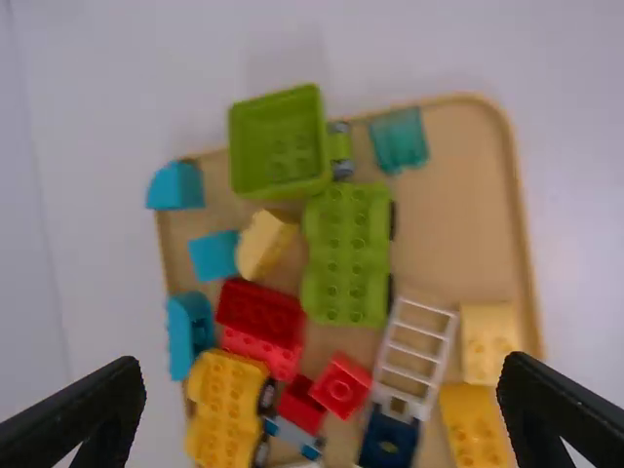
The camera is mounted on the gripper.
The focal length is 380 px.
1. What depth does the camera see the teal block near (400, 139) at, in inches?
Estimated at 9.7 inches.
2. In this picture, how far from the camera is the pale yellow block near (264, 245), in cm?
Maybe 25.9 centimetres.
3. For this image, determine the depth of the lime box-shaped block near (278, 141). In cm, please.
Its depth is about 25.8 centimetres.
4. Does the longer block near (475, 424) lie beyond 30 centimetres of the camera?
No.
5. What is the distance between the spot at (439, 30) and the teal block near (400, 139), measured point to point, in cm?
The distance is about 8.2 centimetres.
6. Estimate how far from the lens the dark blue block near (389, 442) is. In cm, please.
The camera is 22.6 centimetres from the dark blue block near (389, 442).
